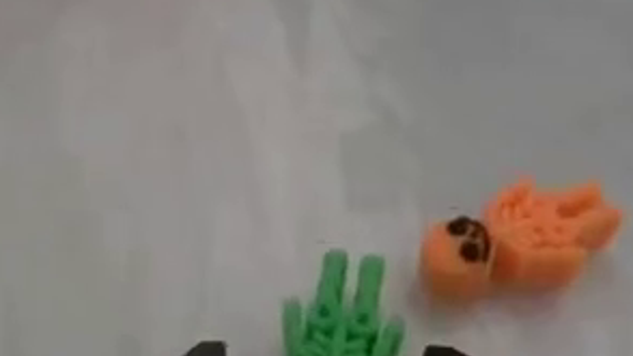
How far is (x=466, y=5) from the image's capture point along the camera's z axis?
182 millimetres

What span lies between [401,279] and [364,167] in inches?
1.13

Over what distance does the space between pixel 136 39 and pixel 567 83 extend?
0.336 ft

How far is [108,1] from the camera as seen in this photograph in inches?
7.14

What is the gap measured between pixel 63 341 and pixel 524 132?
104 millimetres

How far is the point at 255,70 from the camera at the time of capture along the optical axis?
6.57 inches

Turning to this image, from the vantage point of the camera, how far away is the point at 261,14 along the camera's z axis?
17.9cm

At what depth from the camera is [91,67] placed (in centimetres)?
16.7

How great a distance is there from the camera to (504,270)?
0.123 meters

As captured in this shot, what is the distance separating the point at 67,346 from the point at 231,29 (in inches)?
3.55

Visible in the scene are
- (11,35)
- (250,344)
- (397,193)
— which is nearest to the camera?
(250,344)

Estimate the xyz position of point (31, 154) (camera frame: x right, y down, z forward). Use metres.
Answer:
(-0.063, -0.005, 0.150)

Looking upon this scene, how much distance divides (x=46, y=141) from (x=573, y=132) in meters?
0.116

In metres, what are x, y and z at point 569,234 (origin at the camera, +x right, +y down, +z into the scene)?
(0.043, 0.010, 0.123)

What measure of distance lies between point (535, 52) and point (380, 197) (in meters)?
0.058

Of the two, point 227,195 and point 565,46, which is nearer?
point 227,195

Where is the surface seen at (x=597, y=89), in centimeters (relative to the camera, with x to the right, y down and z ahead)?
(6.3, -1.9, 16.4)

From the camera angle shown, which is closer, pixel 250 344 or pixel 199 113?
pixel 250 344

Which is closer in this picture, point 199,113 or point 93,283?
point 93,283

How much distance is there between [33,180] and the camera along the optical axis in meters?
0.145

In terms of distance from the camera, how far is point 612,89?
16.4 centimetres

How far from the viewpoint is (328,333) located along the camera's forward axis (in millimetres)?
110

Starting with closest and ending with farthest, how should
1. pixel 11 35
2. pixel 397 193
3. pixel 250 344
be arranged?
pixel 250 344
pixel 397 193
pixel 11 35
